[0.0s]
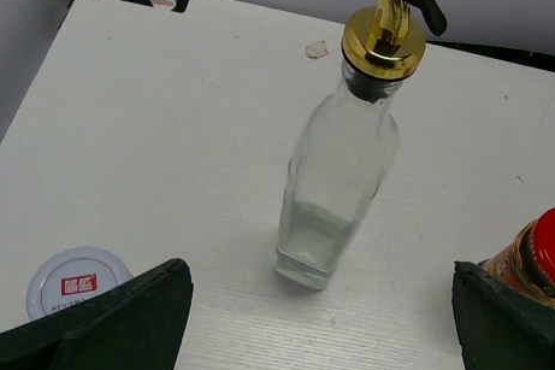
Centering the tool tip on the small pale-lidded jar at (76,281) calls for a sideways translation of 6 in to the left.
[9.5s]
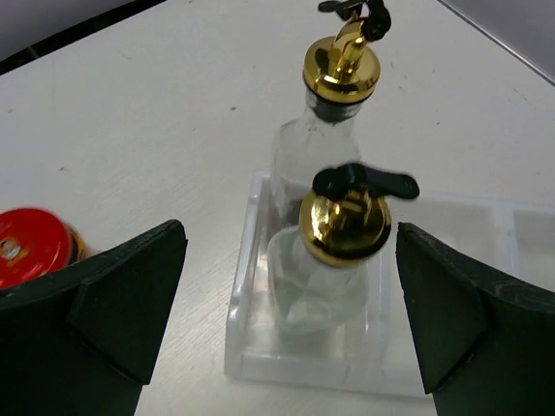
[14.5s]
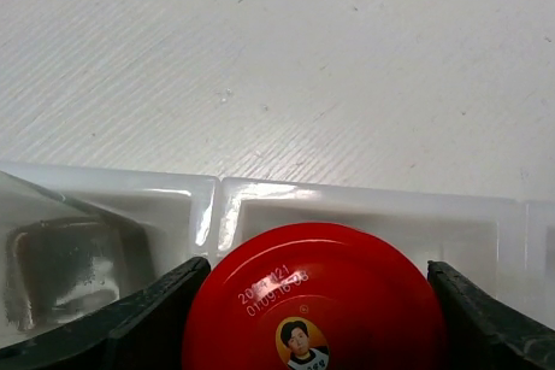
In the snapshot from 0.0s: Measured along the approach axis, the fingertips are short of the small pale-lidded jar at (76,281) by 3 in.
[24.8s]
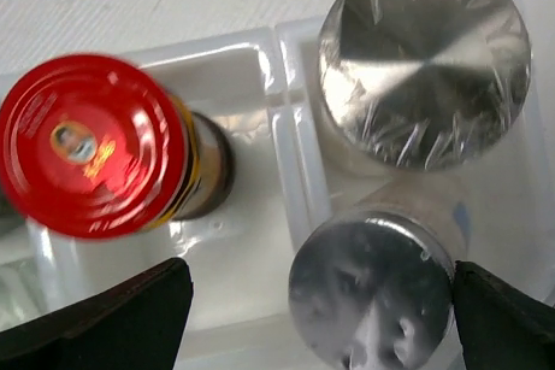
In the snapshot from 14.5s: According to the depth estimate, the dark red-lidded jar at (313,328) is 4 in from the camera.
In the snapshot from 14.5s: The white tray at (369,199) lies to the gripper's right.
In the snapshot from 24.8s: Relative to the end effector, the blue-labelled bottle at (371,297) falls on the right.
